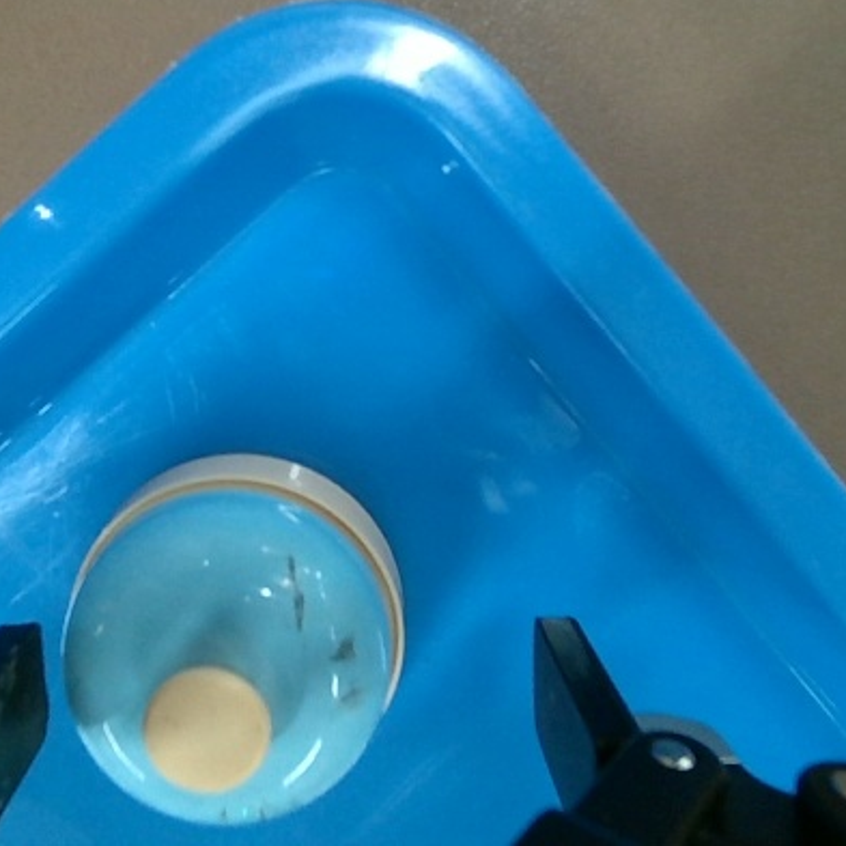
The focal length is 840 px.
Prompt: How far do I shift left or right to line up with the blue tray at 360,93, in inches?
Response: Roughly 0.5 inches right.

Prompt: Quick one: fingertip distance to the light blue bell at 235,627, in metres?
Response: Estimated at 0.035 metres.

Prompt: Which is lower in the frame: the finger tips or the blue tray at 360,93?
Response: The finger tips are lower in the frame.

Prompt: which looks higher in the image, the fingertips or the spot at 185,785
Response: In the image, the fingertips appear higher than the spot at 185,785.

